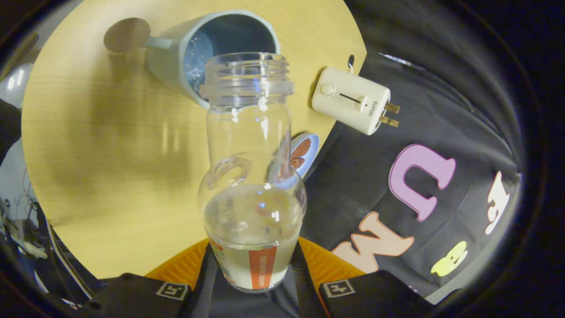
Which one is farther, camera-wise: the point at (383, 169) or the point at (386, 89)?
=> The point at (383, 169)
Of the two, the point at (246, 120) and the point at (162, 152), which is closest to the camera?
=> The point at (246, 120)
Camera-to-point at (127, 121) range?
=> Approximately 152 millimeters
